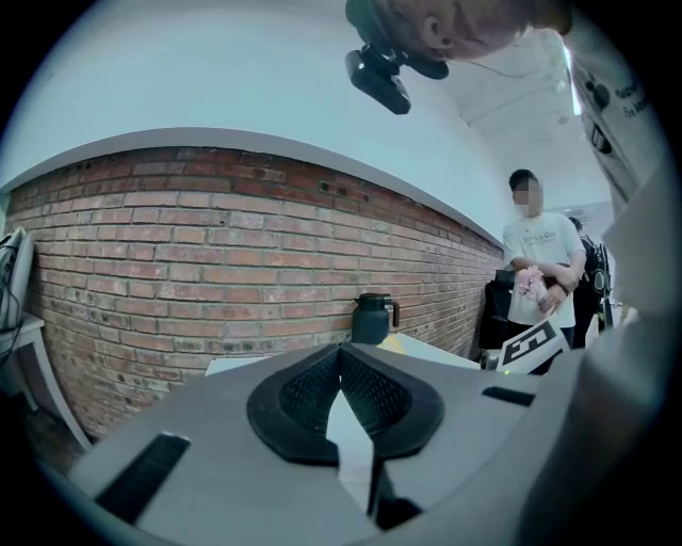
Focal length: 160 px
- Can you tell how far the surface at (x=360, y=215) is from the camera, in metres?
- Maybe 0.635 metres.
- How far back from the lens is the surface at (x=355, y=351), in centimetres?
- Around 9.5 centimetres.
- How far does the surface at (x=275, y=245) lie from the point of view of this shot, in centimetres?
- Approximately 49.2 centimetres.
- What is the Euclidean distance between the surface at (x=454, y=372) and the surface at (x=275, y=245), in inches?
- Roughly 20.5 inches in a straight line.
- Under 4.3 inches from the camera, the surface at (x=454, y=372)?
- Yes.
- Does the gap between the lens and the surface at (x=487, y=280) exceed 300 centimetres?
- No.
